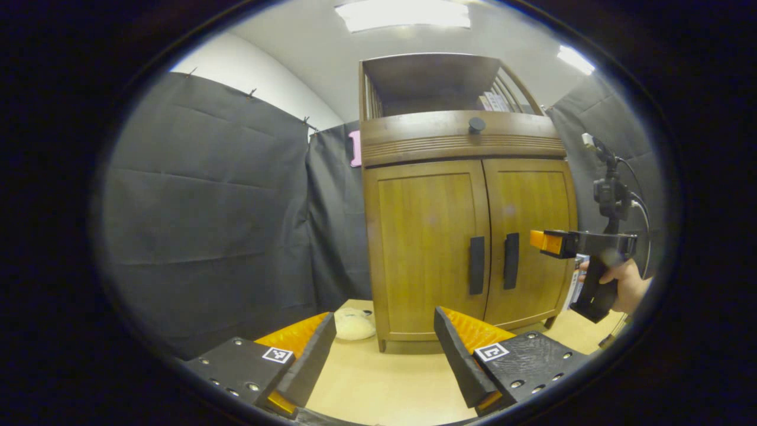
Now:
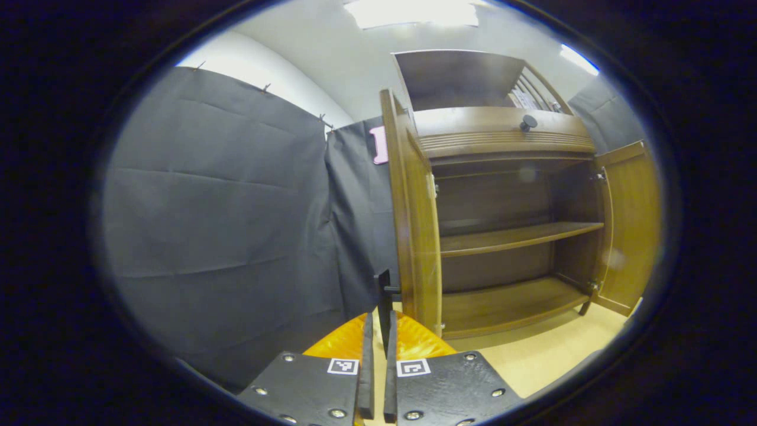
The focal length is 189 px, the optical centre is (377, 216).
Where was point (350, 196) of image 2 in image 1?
[328, 197]
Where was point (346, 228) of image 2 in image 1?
[320, 228]
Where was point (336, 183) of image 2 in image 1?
[314, 185]
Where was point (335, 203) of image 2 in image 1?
[312, 203]
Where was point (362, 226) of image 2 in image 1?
[338, 227]
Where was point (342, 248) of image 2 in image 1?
[319, 248]
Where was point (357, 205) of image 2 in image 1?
[334, 205]
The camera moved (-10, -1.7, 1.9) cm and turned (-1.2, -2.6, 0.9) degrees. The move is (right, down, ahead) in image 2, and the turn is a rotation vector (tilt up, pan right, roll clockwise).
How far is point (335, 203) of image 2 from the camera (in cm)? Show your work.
In image 1: (312, 203)
Lens distortion: small
Without the rotation = (312, 203) rotated by (1.2, 2.6, -0.9) degrees = (321, 200)
Parallax in x = 321 - 335 = -14 px
Pixels from centre = 321 - 377 = -56 px
Depth = (focal length * move right - pixels from centre * move ahead) / parallax = (189 * (-10) - (-56) * 1.9) / (-14) = (-1890 - (-106.4)) / (-14) = -1783.6 / (-14) = 127.4 cm
